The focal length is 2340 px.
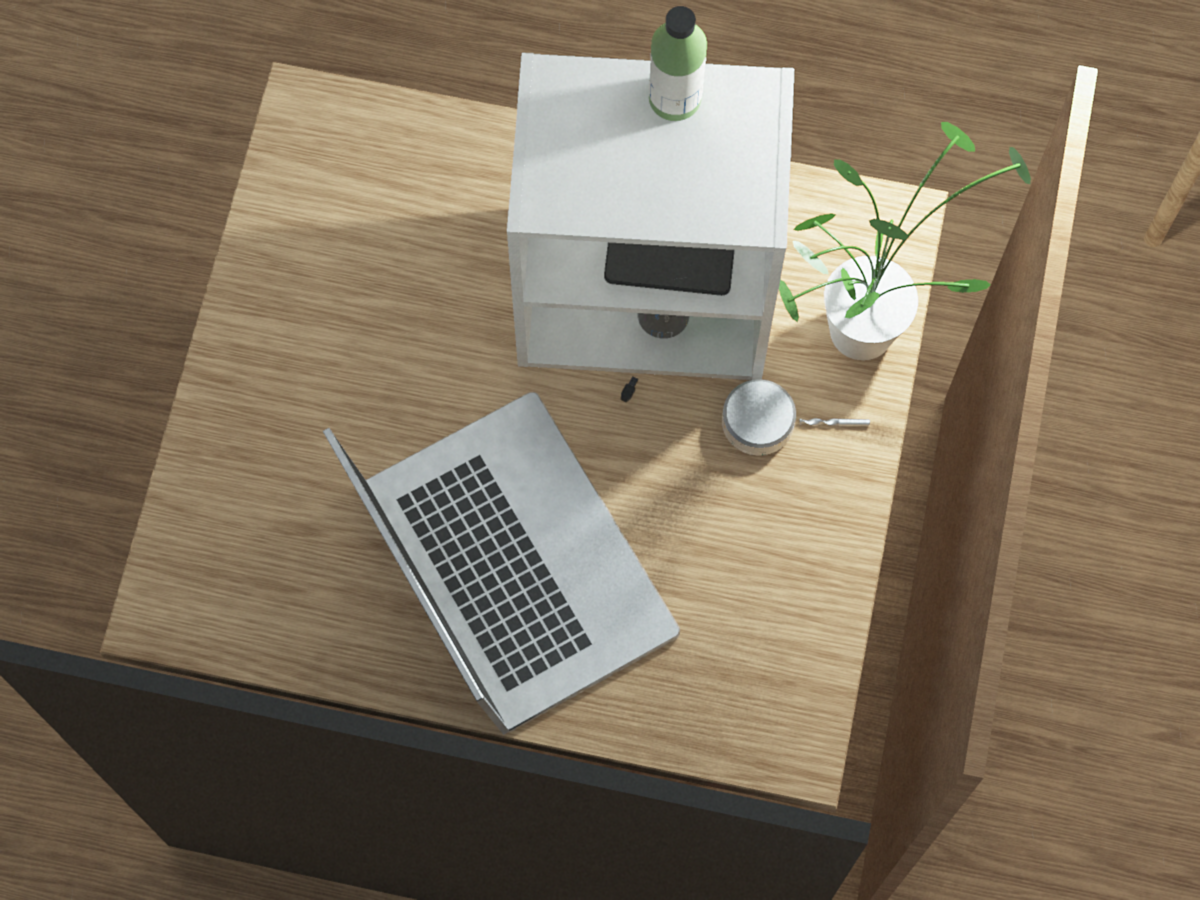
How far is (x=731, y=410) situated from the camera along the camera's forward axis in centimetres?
272.4

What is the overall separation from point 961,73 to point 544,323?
3.885 feet

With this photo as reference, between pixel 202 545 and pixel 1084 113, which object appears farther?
pixel 202 545

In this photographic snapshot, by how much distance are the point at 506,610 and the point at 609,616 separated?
0.117 metres

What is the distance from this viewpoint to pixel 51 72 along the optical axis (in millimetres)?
3676

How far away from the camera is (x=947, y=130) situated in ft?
8.161

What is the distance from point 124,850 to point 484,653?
88.2 cm

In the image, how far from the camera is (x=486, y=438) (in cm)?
273.6

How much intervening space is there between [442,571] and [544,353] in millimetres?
292

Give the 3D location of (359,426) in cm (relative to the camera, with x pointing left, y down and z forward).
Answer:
(28.3, -2.8, 275.3)

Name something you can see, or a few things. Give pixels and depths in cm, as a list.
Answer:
- phone [670,268]: 259.9 cm

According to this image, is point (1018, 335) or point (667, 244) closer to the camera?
point (667, 244)

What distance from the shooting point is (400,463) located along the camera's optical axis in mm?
2725

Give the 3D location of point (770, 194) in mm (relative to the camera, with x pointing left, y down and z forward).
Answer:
(-177, -266, 2436)

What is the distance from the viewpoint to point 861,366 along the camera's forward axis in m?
2.780

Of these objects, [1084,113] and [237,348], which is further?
[237,348]

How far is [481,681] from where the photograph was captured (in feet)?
8.658

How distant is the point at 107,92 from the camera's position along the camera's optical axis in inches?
144.28
